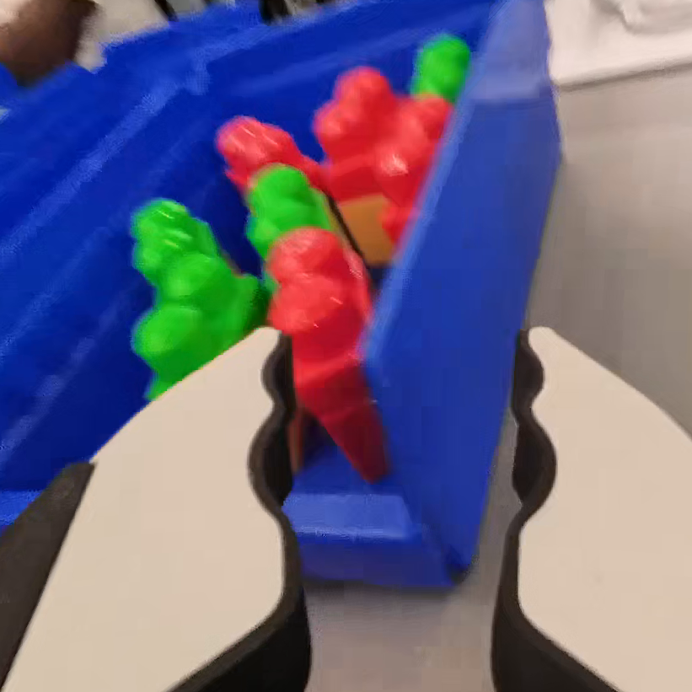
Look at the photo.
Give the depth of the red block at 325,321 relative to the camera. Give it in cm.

21.4 cm

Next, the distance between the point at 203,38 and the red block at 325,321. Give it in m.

0.419 m

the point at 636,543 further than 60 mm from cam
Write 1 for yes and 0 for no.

1

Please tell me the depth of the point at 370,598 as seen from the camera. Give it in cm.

22.1 cm

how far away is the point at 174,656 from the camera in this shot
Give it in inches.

2.6 in

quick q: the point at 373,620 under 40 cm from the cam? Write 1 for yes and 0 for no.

1

